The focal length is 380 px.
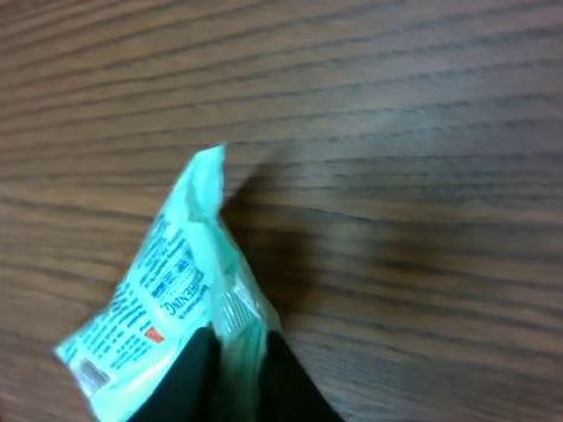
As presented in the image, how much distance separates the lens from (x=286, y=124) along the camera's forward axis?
0.14 metres

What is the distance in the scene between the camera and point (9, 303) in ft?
0.57

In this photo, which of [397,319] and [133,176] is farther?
[133,176]

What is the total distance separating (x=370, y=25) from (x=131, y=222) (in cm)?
11.8

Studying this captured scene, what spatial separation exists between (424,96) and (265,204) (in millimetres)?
65

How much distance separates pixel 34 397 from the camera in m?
0.17

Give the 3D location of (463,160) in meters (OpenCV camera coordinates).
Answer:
(0.058, -0.016, 0.127)

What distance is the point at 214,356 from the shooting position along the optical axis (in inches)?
3.17

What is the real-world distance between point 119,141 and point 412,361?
0.14 m

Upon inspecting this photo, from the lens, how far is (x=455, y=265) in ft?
0.42

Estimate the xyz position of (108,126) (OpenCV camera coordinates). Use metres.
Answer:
(-0.075, -0.037, 0.157)

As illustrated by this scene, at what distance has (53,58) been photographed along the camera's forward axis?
0.16 metres

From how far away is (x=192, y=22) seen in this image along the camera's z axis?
0.15 metres

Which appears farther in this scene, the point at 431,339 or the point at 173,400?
the point at 431,339

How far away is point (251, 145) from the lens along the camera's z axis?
143 mm

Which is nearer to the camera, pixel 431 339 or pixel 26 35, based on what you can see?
pixel 431 339

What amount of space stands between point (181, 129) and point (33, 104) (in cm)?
7.9

